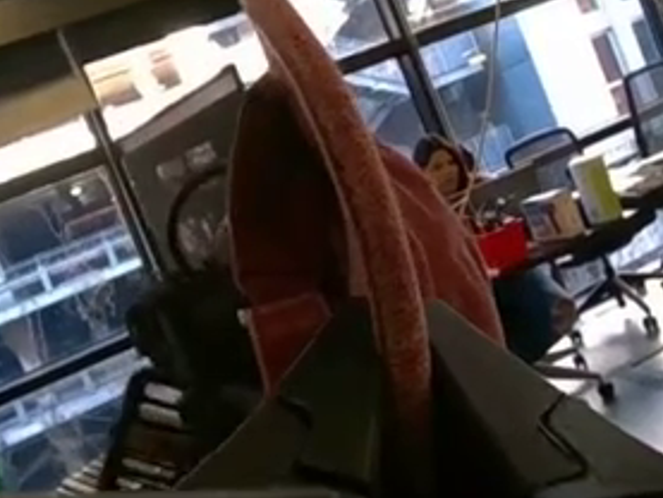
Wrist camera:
At what distance from the camera does the surface at <625, 20> appear? Roughly 4.17 meters.
In terms of distance to the camera, which is greater: the surface at <22, 475> or the surface at <580, 238>? Farther: the surface at <22, 475>
Need depth of the surface at <625, 130> from the camera. 4.16 meters.
In terms of distance to the camera, which is greater: the surface at <142, 5> or the surface at <554, 484>? The surface at <142, 5>, it's more distant.
Tell me the distance from the camera to the surface at <657, 415>. Its depth is about 2.91 meters.
How far is the surface at <554, 484> to the surface at <22, 475>? Best guess: 3.87 meters.
